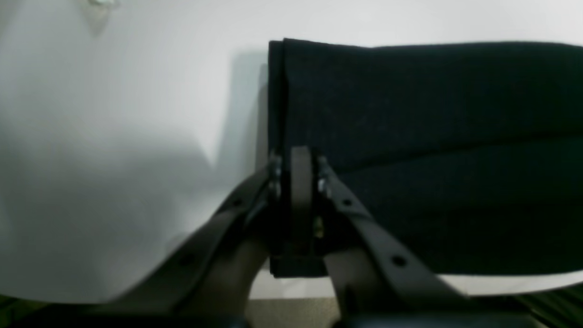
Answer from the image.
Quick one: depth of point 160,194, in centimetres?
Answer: 19.9 centimetres
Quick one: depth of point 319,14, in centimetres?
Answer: 18.3 centimetres
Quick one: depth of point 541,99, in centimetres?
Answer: 17.7 centimetres
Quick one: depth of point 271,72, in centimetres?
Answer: 18.4 centimetres
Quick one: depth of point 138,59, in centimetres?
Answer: 19.8 centimetres
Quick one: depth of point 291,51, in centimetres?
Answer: 18.3 centimetres
